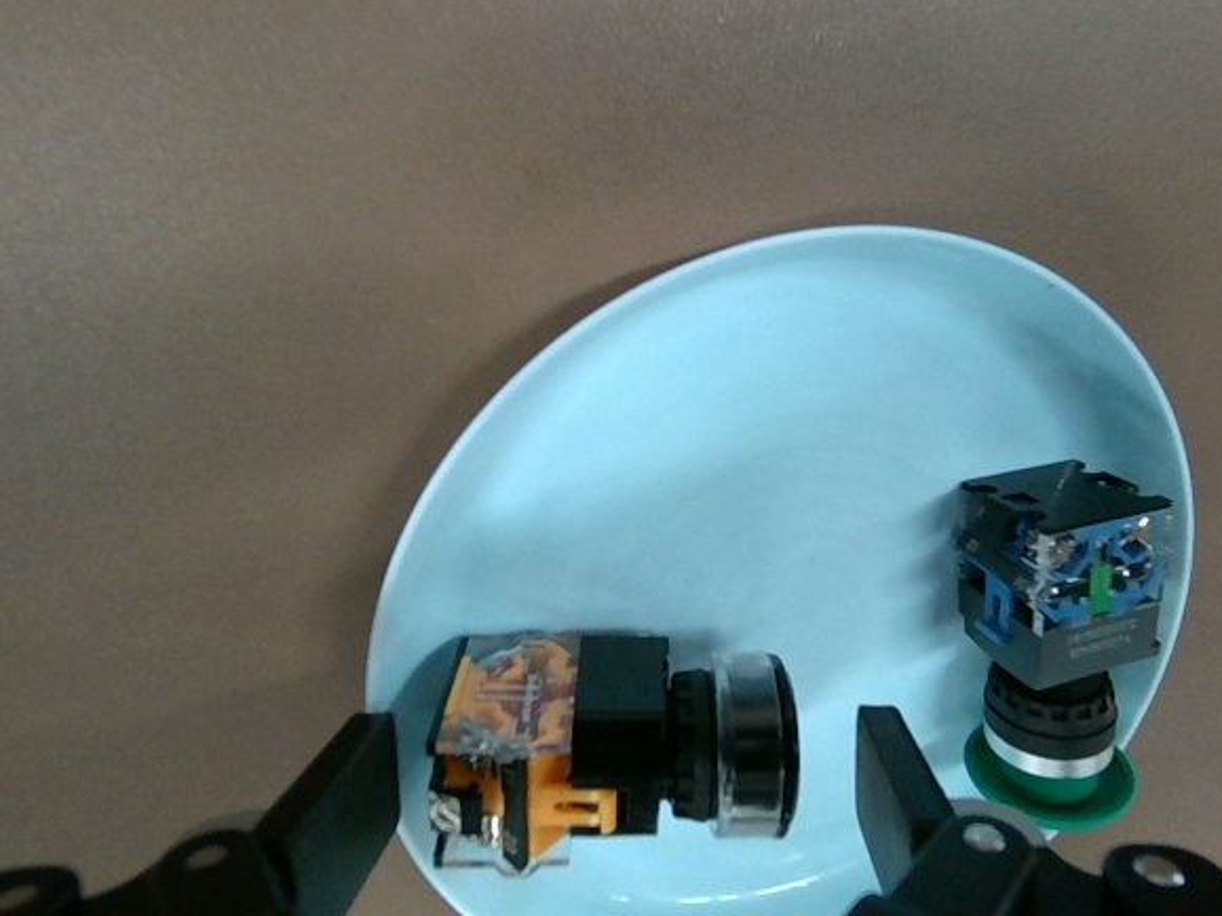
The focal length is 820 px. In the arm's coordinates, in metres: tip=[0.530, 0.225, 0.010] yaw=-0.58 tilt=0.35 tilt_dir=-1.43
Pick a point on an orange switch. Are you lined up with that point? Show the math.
Orange switch: at (554, 743)
Going straight down, the gripper lands at: (630, 727)
Offset right in the picture ≈ -0.016 m
Offset up in the picture ≈ 0.011 m
Picture right, in the arm's axes = (cos(yaw), sin(yaw)) = (cos(-0.58), sin(-0.58)) = (0.836, -0.548)
Picture up, in the arm's axes = (-sin(yaw), cos(yaw)) = (0.548, 0.836)
Move = offset right * picture right + offset up * picture up = -0.016 * (0.836, -0.548) + 0.011 * (0.548, 0.836) = (-0.007, 0.018) m
New position = tip + move = (0.530, 0.225) + (-0.007, 0.018) = (0.523, 0.243) m
Length of the move = sqrt((-0.007)^2 + 0.018^2) = 0.019 m
Lined up (within 0.02 m)? 0.019 < 0.02, so yes
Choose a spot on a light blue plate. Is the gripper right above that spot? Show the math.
Light blue plate: at (784, 431)
Going straight down, the gripper lands at: (630, 727)
Offset right in the picture ≈ 0.039 m
Offset up in the picture ≈ 0.052 m
Picture right, in the arm's axes = (cos(yaw), sin(yaw)) = (cos(-0.58), sin(-0.58)) = (0.836, -0.548)
Picture up, in the arm's axes = (-sin(yaw), cos(yaw)) = (0.548, 0.836)
Move = offset right * picture right + offset up * picture up = 0.039 * (0.836, -0.548) + 0.052 * (0.548, 0.836) = (0.061, 0.022) m
New position = tip + move = (0.530, 0.225) + (0.061, 0.022) = (0.591, 0.247) m
Length of the move = sqrt(0.061^2 + 0.022^2) = 0.065 m
Lined up (within 0.02 m)? 0.065 >= 0.02, so no
